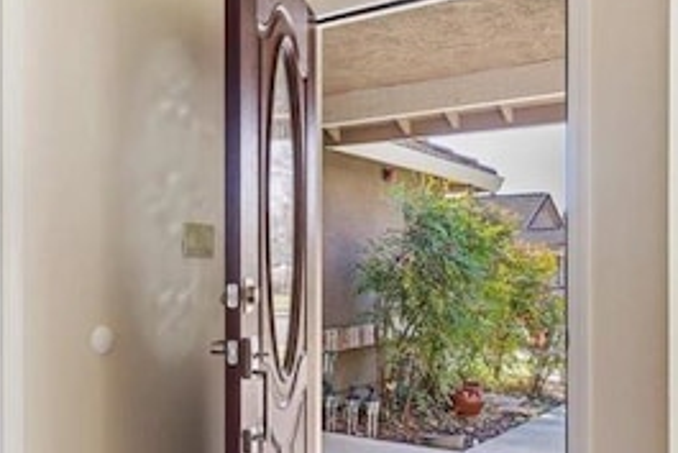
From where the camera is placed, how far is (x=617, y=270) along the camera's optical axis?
7.88 feet

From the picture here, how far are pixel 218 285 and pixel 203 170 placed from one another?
1.36 ft

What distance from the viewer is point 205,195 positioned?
8.69ft

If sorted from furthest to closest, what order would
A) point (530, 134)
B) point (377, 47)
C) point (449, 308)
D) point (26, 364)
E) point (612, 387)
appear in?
point (530, 134)
point (449, 308)
point (377, 47)
point (612, 387)
point (26, 364)

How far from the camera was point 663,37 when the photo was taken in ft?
7.77

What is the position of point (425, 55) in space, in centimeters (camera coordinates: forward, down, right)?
(522, -112, 54)

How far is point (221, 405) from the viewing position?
275 cm

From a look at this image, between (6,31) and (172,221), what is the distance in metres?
0.83

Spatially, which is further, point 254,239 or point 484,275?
point 484,275

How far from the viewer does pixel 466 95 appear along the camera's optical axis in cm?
569

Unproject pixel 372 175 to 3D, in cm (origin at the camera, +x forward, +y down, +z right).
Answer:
(781, -50, 29)

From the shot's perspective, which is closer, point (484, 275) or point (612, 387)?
point (612, 387)

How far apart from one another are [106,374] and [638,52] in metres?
1.82

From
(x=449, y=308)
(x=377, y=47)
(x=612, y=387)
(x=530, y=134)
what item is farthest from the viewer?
(x=530, y=134)

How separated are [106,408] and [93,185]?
2.18 ft

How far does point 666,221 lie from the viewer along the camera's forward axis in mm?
2345

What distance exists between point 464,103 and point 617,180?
11.0ft

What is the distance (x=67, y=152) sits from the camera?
2.07 meters

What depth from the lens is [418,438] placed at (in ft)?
20.0

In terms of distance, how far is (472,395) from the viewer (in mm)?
6880

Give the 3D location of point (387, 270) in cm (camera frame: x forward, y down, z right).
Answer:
(677, 39, 39)

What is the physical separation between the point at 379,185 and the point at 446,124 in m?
1.55

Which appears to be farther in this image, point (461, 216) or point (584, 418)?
point (461, 216)
